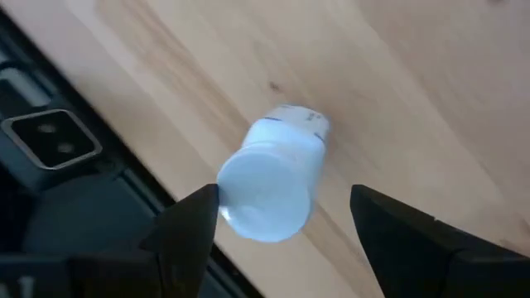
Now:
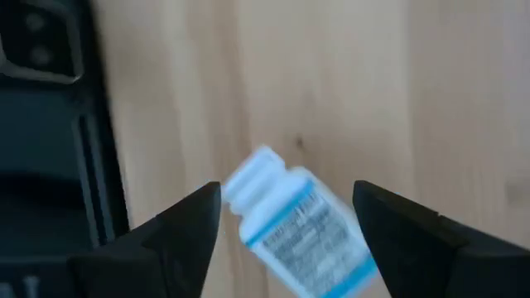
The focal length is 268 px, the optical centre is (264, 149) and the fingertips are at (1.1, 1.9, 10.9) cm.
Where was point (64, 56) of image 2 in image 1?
[84, 143]
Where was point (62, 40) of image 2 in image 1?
[73, 131]
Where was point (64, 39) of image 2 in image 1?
[74, 129]
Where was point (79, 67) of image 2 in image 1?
[96, 142]
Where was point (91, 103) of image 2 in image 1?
[122, 161]
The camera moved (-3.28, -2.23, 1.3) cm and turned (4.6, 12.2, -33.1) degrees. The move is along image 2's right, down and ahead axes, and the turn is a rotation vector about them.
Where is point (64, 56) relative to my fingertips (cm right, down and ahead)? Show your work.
In image 1: (84, 143)
Lens distortion: small
With the camera's turn undone = (84, 143) rotated by (-4.6, -12.2, 33.1) degrees = (27, 33)
Disparity in x = 27 - 64 = -37 px
Pixels from centre = 27 - 264 = -237 px
Depth = (focal length · move right - pixels from centre · move ahead) / disparity = (268 · (-3.28) - (-237) · 1.3) / (-37) = (-879.04 - (-308.1)) / (-37) = -570.94 / (-37) = 15.4 cm
Right of the camera ≈ -11.7 cm
Down from the camera ≈ -5.4 cm
From the fingertips = (right, down, depth) - fingertips = (-11.7, -5.4, 15.4) - (1.1, 1.9, 10.9) = (-12.8, -7.3, 4.5) cm
Would closing now pinch that exact spot? no
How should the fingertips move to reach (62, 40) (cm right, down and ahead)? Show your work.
In image 1: (73, 131)
Lens distortion: small
With the camera's turn undone = (73, 131) rotated by (-4.6, -12.2, 33.1) degrees = (24, 14)
Disparity in x = 24 - 62 = -38 px
Pixels from centre = 24 - 264 = -240 px
Depth = (focal length · move right - pixels from centre · move ahead) / disparity = (268 · (-3.28) - (-240) · 1.3) / (-38) = (-879.04 - (-312)) / (-38) = -567.04 / (-38) = 14.9 cm
Right of the camera ≈ -11.4 cm
Down from the camera ≈ -6.1 cm
From the fingertips = (right, down, depth) - fingertips = (-11.4, -6.1, 14.9) - (1.1, 1.9, 10.9) = (-12.5, -8.0, 4.0) cm
Would closing now pinch that exact spot? no
